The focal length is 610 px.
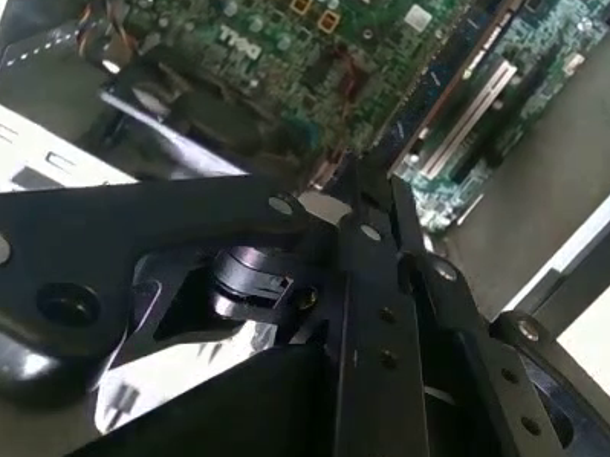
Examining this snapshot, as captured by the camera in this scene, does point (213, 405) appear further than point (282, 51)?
No

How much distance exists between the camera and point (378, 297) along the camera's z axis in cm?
9.5

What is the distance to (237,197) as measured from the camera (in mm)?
106

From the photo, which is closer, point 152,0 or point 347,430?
point 347,430

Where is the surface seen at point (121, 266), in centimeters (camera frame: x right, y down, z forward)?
(-2.4, 0.5, 8.0)

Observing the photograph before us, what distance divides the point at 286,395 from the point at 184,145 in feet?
0.598

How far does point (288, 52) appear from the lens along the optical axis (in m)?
0.366

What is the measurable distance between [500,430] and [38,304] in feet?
0.191

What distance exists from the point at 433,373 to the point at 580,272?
0.583 feet

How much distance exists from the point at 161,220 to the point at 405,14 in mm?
298

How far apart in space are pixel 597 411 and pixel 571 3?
1.026 feet

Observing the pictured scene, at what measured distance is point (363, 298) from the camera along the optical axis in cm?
9.3

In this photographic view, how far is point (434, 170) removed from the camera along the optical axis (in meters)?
0.387

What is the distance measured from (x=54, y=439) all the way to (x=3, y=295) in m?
0.017

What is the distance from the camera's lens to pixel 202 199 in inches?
3.99

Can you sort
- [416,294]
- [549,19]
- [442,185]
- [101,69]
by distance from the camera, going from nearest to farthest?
[416,294] → [101,69] → [549,19] → [442,185]

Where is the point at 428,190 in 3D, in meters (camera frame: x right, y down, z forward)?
(0.084, -0.026, 0.403)

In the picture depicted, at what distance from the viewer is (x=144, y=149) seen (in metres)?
0.252

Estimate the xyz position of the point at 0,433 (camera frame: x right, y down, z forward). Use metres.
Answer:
(-0.031, 0.021, 0.065)

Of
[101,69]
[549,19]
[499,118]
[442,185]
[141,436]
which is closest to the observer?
[141,436]

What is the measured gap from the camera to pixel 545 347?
108mm

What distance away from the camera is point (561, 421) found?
100 mm

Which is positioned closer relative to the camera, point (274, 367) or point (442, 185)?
point (274, 367)
